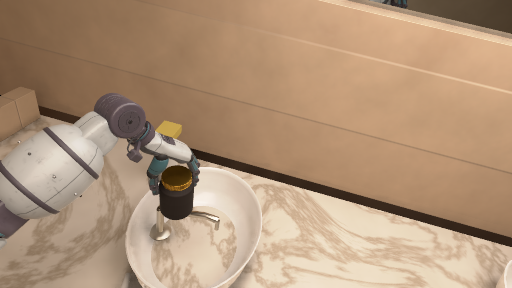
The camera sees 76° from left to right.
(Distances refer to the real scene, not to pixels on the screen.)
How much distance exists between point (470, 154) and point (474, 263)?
1.373 ft

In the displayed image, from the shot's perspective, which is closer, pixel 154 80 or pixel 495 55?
pixel 495 55

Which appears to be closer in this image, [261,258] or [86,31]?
[261,258]

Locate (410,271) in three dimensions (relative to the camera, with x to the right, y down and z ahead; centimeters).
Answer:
(55.1, 45.5, 116.1)

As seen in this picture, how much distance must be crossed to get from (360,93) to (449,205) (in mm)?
651

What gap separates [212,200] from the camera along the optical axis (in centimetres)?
125.5

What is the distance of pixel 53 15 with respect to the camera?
129.9 cm

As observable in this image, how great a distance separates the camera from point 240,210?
47.67 inches

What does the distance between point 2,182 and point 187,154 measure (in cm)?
36.5

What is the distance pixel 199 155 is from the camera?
169.5 centimetres

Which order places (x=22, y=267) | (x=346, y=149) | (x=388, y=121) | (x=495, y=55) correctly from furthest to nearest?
(x=346, y=149) → (x=388, y=121) → (x=495, y=55) → (x=22, y=267)

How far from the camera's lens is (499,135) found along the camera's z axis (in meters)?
1.18

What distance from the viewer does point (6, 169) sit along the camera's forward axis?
55.7 cm

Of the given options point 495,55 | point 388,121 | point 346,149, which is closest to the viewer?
point 495,55

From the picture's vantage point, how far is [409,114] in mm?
1210

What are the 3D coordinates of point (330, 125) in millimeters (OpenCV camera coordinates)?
(298, -74, 1302)

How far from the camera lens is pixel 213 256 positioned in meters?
1.07

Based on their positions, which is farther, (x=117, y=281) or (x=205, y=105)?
(x=205, y=105)

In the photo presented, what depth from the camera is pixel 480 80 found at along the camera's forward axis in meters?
1.10

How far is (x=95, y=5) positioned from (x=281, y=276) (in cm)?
119.6

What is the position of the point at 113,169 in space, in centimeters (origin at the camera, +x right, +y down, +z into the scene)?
(-57.4, 10.3, 131.0)

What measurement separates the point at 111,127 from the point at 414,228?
4.048 ft

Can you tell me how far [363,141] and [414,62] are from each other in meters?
0.35
